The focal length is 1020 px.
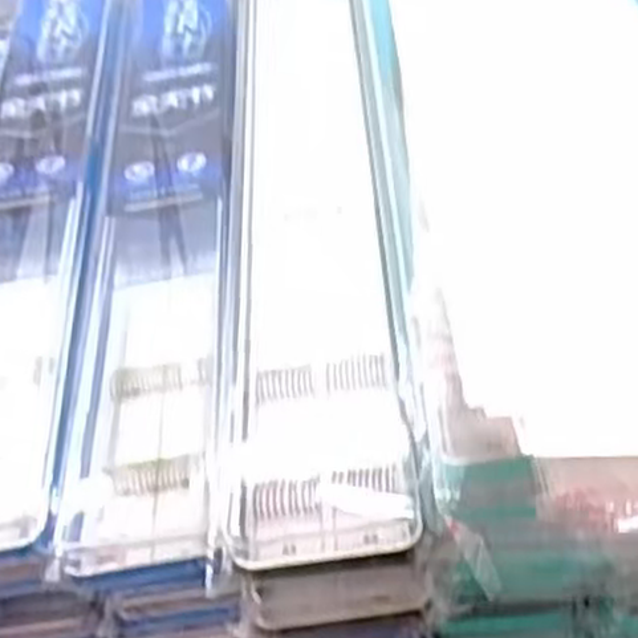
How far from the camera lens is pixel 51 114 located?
0.525m

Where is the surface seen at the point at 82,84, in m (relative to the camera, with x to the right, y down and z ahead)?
(-0.120, -0.118, 0.546)

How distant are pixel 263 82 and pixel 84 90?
0.100 meters

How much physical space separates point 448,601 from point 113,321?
18.8 centimetres

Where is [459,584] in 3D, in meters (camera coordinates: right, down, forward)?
(0.041, 0.077, 0.286)

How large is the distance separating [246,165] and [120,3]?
210 mm

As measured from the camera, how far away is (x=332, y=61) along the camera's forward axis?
0.501 m

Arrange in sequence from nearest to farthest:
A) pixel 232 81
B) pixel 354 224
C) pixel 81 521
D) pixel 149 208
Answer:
pixel 81 521, pixel 354 224, pixel 149 208, pixel 232 81

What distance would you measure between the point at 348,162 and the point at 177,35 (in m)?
0.182

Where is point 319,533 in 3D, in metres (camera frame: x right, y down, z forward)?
(0.000, 0.063, 0.294)

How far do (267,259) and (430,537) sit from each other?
0.151 m

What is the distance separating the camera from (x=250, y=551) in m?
0.290

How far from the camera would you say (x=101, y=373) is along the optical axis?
387mm

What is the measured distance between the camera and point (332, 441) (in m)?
0.319

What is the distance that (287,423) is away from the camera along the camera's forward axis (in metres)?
0.329

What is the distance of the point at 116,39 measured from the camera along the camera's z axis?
1.903 feet

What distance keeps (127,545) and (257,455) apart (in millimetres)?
52

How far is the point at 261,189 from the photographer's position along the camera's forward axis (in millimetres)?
439

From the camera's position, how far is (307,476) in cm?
31.0

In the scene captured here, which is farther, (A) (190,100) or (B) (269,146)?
(A) (190,100)

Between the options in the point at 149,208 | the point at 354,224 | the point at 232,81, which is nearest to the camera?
the point at 354,224

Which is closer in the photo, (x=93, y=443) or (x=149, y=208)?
(x=93, y=443)

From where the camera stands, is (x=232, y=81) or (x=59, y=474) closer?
(x=59, y=474)
